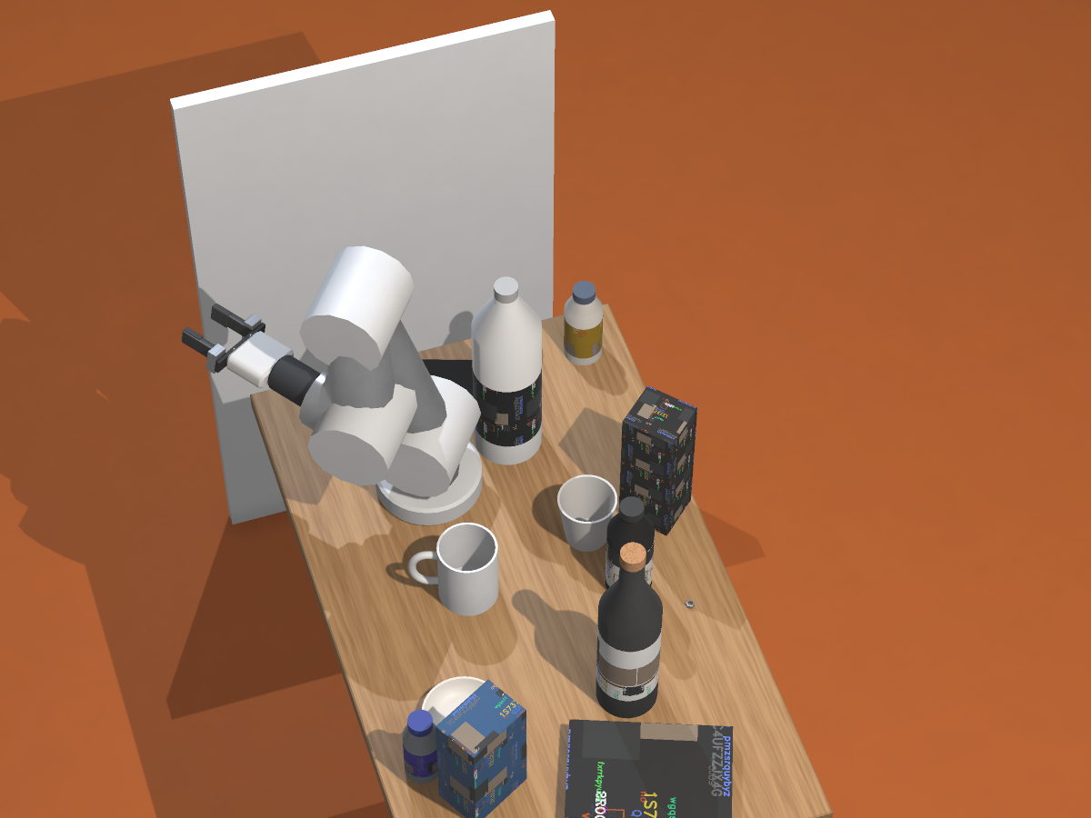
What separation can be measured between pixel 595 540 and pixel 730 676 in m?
0.248

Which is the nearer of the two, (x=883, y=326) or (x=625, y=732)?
(x=625, y=732)

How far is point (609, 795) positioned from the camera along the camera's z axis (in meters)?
3.513

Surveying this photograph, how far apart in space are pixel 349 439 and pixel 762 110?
5.728 feet

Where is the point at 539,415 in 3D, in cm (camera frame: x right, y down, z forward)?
(-0.8, 0.9, 380.4)

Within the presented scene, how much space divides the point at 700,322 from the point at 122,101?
3.607ft

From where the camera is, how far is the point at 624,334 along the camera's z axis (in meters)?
4.814

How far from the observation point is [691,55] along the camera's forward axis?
519.1 centimetres

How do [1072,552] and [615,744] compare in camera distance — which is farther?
[1072,552]

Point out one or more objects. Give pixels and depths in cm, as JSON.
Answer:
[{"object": "bottle", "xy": [628, 639], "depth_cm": 346.9}, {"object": "cup", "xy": [586, 511], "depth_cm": 377.7}]

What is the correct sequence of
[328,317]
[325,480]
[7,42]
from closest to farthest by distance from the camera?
[328,317] → [325,480] → [7,42]

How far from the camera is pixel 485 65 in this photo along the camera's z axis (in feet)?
12.996

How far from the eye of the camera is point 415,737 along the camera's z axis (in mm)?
3485

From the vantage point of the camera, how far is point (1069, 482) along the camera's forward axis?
463.6 centimetres

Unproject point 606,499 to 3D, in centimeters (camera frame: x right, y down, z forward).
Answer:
(7.8, 11.4, 374.4)

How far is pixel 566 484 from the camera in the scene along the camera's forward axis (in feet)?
12.229

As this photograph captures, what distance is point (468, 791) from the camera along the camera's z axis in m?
3.467

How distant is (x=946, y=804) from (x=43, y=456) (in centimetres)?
150.7
